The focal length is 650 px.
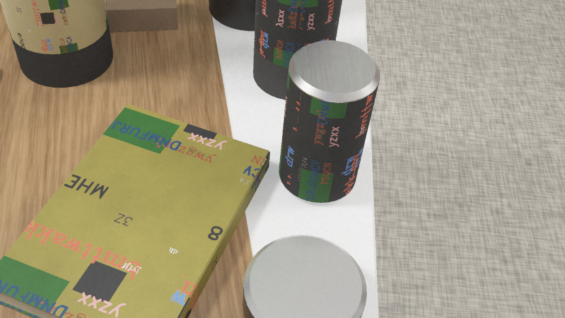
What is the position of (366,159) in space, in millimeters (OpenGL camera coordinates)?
(74, -1, -569)

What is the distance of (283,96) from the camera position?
61.1 centimetres

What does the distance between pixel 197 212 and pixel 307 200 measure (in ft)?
0.30

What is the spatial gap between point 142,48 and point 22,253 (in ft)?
0.87

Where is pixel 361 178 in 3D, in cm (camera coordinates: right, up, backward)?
(6.7, -1.6, -55.4)

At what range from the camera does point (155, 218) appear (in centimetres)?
48.5

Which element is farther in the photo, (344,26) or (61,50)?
(344,26)

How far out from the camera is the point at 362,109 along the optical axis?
45.8cm

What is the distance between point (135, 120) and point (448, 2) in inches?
60.93

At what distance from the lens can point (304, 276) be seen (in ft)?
1.46

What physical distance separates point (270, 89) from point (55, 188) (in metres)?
0.21

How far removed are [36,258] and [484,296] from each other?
99.3 cm

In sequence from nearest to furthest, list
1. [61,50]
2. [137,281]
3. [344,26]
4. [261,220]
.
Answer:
[137,281] < [261,220] < [61,50] < [344,26]

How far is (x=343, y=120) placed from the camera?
45.8 cm

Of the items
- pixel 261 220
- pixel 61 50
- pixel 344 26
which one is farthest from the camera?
pixel 344 26

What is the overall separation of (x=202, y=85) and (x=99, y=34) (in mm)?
103

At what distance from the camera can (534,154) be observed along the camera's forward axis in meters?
1.51

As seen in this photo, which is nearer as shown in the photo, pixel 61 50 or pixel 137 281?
pixel 137 281

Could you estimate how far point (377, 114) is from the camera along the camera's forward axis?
61.74 inches

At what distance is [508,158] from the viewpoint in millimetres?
1501

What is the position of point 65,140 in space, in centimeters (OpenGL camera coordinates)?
(-18.8, 1.6, -55.9)

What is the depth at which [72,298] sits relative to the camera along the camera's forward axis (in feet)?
1.43
